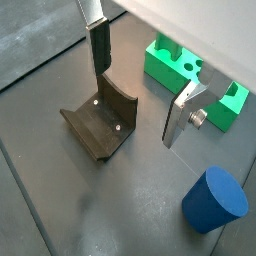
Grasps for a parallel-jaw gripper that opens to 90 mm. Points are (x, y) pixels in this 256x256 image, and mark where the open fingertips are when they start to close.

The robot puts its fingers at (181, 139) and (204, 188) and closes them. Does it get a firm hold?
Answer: No

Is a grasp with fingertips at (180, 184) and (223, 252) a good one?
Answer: No

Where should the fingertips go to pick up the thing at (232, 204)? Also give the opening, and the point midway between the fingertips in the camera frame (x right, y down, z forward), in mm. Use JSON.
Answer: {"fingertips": [[189, 169], [242, 234]], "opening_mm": 83, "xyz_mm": [121, 73, 212]}

